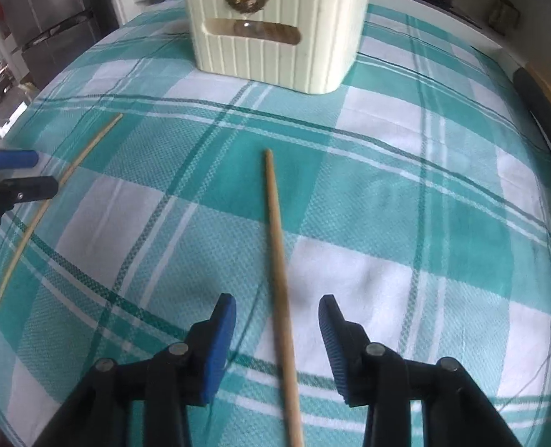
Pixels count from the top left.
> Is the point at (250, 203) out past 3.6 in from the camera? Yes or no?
Yes
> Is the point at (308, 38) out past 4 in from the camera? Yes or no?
Yes
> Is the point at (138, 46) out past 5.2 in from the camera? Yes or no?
Yes
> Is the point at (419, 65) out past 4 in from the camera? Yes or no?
Yes
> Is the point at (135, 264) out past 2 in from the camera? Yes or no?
Yes
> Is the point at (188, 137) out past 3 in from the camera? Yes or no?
Yes
